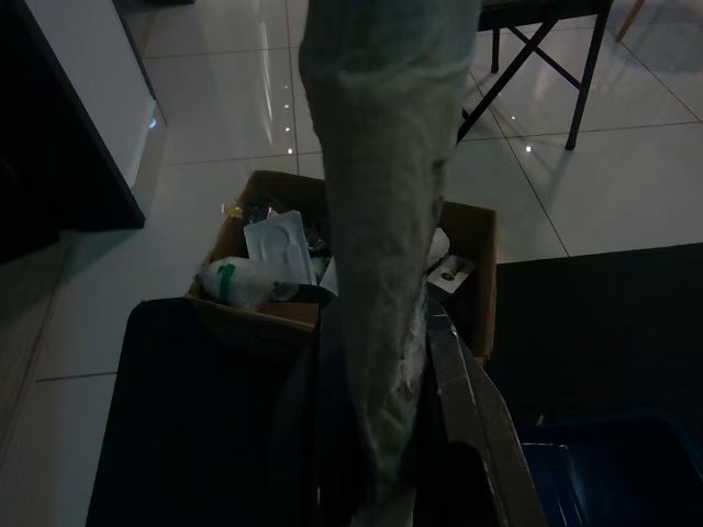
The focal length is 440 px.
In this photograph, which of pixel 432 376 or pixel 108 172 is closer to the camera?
pixel 432 376

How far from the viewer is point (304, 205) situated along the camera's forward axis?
754 millimetres

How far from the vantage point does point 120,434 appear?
2.128ft

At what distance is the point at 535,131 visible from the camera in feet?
3.551

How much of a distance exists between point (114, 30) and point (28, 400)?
720mm

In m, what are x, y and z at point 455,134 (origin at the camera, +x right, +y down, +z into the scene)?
(0.016, -0.019, 0.064)

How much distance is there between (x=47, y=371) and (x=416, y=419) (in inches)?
33.44

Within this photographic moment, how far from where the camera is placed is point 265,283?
615 millimetres

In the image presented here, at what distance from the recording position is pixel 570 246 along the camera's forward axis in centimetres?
87.1

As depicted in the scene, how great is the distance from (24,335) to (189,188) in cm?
41.9

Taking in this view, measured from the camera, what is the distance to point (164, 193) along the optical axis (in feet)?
3.110

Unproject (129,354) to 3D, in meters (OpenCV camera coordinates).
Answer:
(-0.370, 0.152, 0.727)

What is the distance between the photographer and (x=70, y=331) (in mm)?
763

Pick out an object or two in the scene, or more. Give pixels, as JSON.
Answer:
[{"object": "pale broom handle", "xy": [385, 221]}]

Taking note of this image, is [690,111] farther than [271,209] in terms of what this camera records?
Yes

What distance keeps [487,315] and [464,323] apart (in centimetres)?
8.1

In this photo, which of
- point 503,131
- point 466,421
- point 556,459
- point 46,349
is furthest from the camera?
point 503,131

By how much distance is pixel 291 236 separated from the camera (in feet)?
2.194
